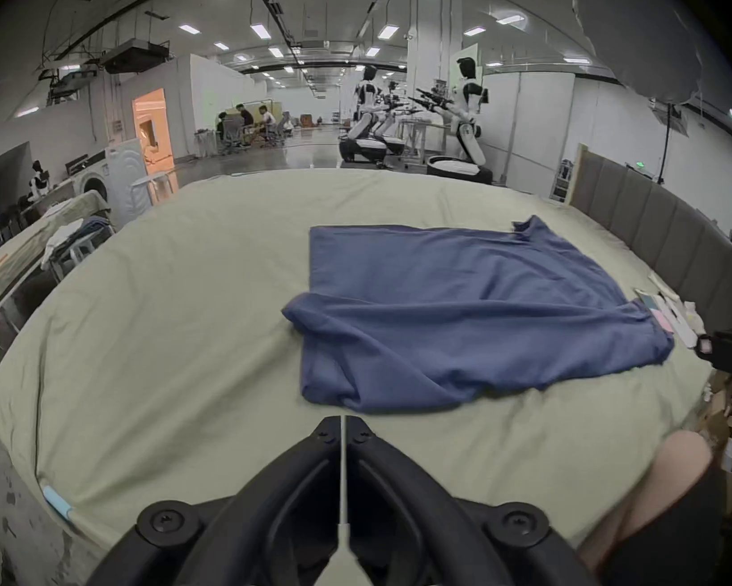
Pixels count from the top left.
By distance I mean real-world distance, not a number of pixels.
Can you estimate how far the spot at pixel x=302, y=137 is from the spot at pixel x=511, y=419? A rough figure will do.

8.0 m

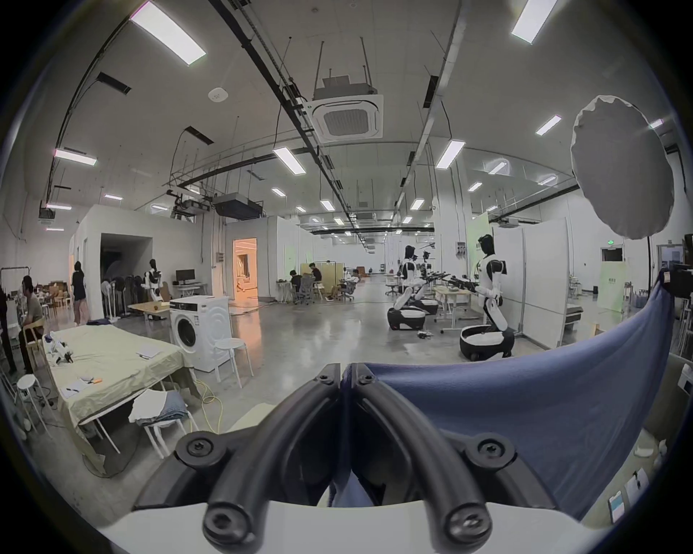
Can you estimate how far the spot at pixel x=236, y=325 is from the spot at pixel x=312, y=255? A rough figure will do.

5.0 m

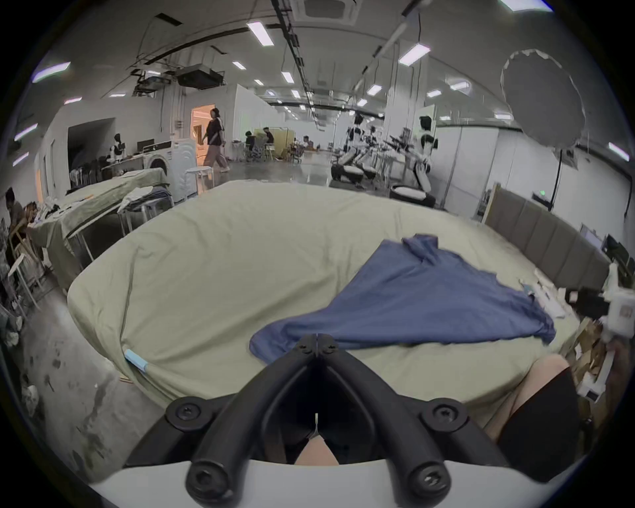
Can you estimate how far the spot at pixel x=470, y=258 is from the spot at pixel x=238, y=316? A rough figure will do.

0.8 m

